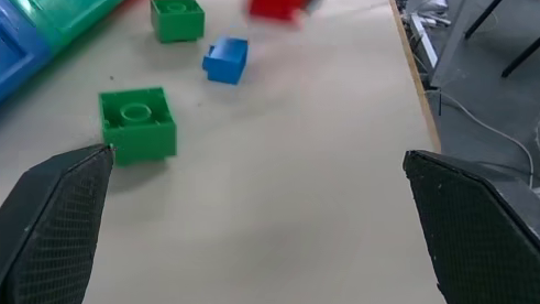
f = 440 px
grip width for the green block at (135, 117) = 30 millimeters
the small blue block at (226, 58) distance from the green block at (135, 117) = 80 millimeters
the green block at (135, 117) z-depth = 206 millimeters
the small blue block at (226, 58) breadth = 26 millimeters
the small blue block at (226, 58) distance to camera = 262 millimeters
range to the red block at (277, 0) = 304 millimeters
